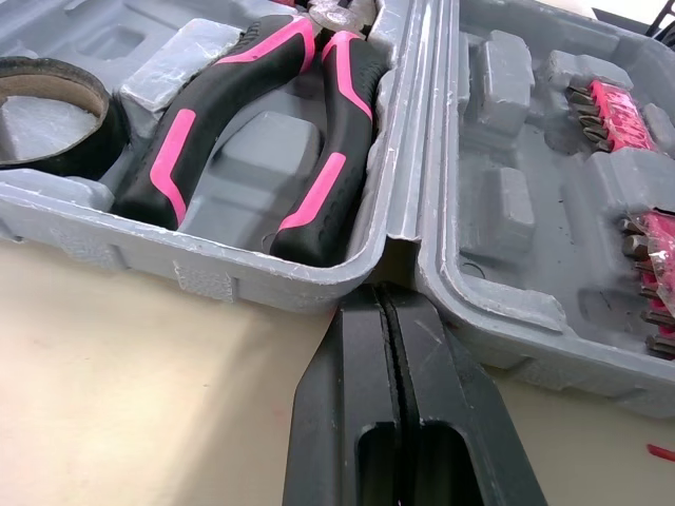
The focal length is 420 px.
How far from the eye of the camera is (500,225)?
0.111 meters

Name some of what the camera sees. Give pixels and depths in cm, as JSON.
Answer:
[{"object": "black tape roll", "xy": [74, 157], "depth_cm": 9.1}]

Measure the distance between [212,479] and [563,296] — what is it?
91 mm

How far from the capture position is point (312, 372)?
7.3 cm

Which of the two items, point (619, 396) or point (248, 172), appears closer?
point (619, 396)

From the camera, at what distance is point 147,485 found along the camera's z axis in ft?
0.228

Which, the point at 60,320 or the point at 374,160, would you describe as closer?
the point at 60,320

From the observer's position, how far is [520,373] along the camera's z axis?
0.286 ft

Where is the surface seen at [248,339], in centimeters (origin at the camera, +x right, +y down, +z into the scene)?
(-1.9, 1.8, 8.6)

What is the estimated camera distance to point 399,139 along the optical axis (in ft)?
0.355

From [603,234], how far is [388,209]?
72 millimetres

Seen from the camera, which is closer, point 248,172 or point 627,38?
point 248,172

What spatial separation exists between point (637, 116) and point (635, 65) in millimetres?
67

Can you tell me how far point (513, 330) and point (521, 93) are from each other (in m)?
0.102

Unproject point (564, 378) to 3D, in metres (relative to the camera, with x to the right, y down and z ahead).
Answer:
(0.045, 0.025, 0.085)

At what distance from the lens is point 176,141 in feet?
0.305

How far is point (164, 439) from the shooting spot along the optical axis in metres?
0.074

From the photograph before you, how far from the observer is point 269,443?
77 millimetres
